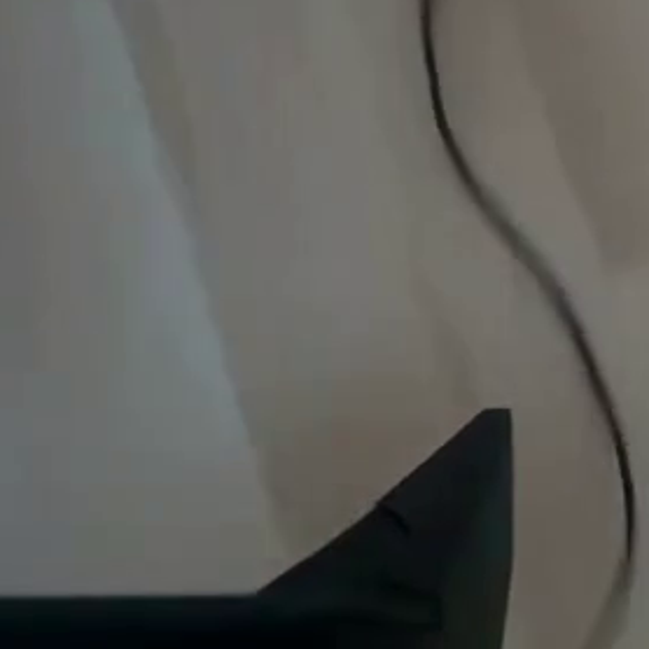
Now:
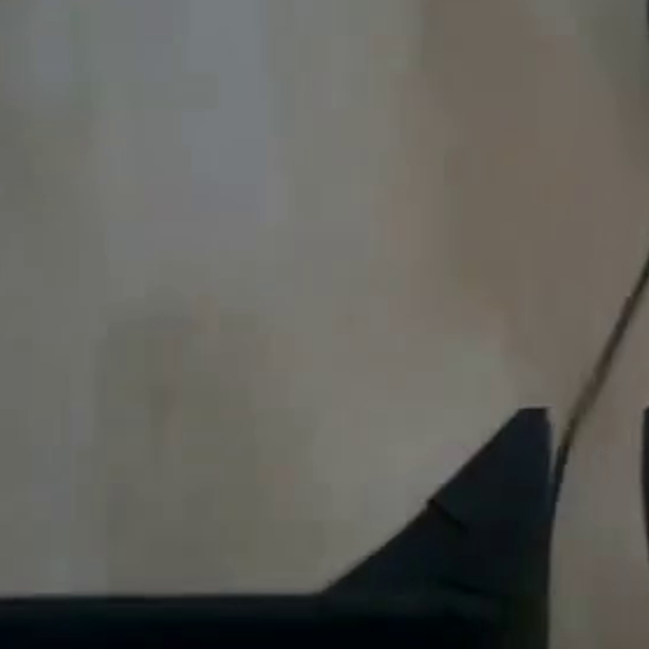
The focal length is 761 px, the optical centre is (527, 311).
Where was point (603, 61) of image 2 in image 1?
out of view
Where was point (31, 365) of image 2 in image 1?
out of view
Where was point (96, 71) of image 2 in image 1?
out of view
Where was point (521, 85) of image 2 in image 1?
out of view
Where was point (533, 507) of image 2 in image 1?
on the gripper
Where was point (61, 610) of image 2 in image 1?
on the gripper
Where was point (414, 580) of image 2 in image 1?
on the gripper
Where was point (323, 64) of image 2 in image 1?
out of view
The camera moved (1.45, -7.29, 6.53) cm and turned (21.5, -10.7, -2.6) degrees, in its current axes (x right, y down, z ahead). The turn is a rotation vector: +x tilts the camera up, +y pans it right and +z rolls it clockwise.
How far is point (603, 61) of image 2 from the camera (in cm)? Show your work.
In image 1: out of view, so can't triangulate
Depth by eye ~ 19.8 cm
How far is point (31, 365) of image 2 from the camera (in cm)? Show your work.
In image 1: out of view, so can't triangulate
Depth by eye ~ 16.0 cm
